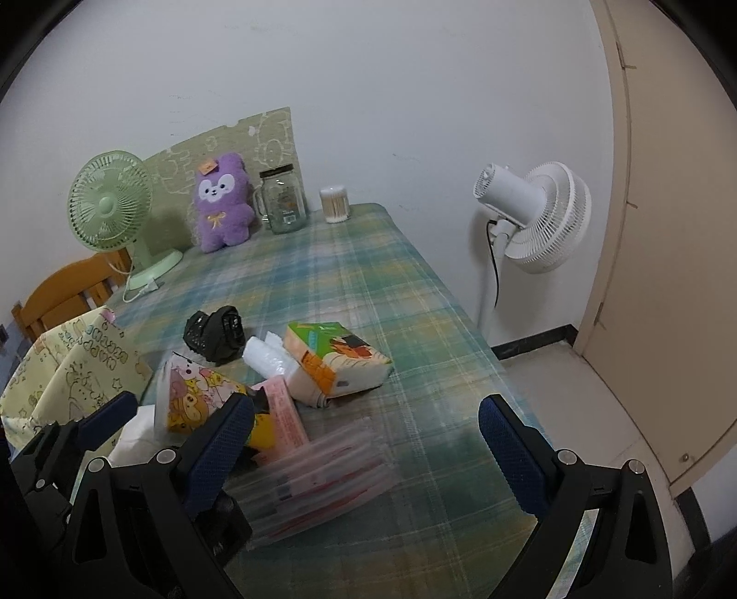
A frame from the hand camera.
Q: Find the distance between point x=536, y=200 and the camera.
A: 50.5 cm
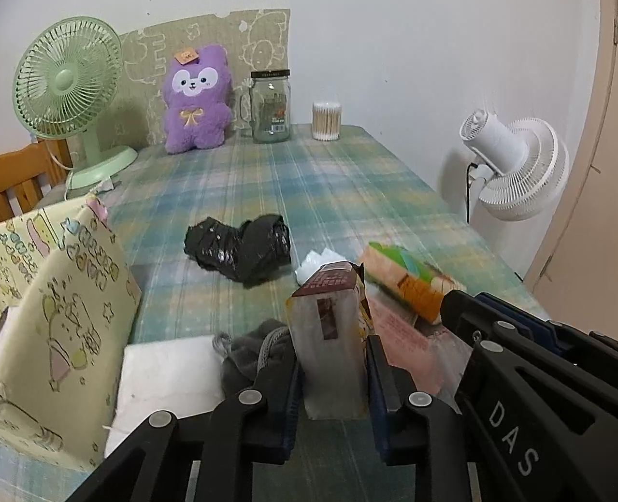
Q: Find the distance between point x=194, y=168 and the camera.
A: 44.4 cm
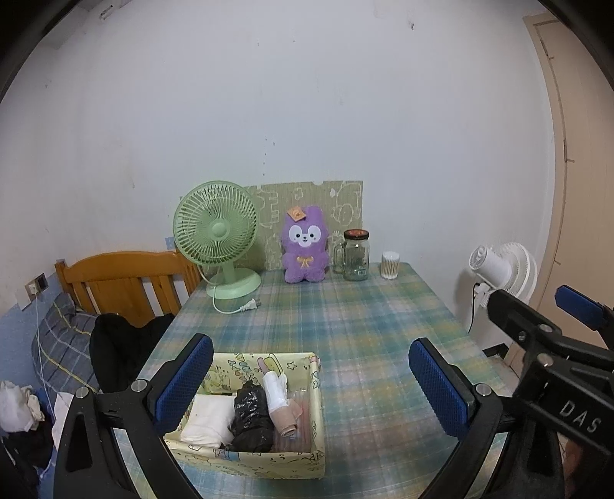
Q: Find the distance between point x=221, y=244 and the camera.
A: 53.2 cm
